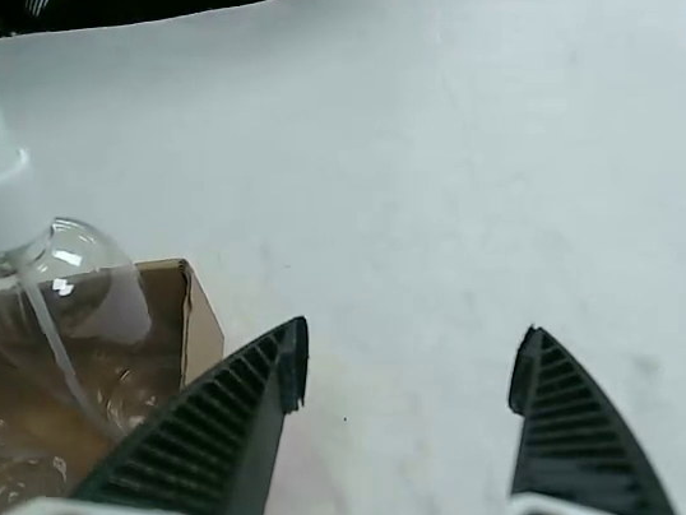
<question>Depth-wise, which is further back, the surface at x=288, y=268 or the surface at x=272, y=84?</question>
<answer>The surface at x=272, y=84.</answer>
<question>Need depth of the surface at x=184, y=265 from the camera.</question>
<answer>20.7 centimetres.</answer>
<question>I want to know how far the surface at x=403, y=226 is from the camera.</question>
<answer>27.3 centimetres.</answer>
